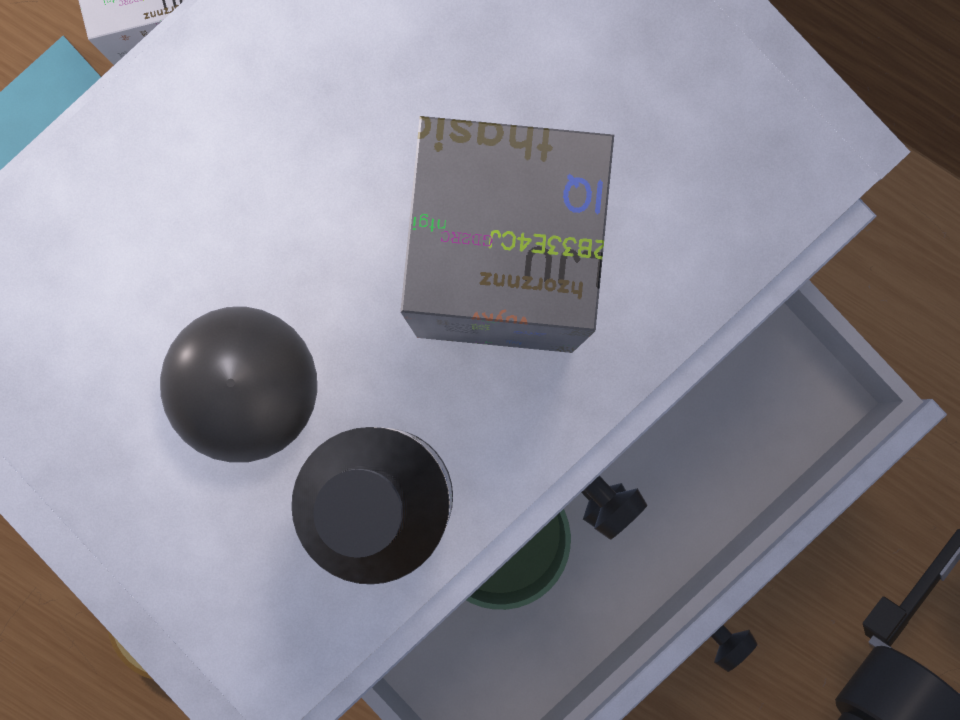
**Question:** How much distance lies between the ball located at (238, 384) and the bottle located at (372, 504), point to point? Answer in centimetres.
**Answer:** 18.2 centimetres.

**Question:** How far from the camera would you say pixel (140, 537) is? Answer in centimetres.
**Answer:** 104.1 centimetres.

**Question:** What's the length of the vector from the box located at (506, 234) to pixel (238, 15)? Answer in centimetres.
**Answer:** 27.1 centimetres.

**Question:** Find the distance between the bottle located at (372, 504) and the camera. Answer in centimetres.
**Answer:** 81.0 centimetres.

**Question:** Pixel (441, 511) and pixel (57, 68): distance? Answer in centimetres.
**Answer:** 89.5 centimetres.

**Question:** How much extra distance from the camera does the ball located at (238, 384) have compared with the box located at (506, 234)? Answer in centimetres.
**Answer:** 14.8 centimetres.

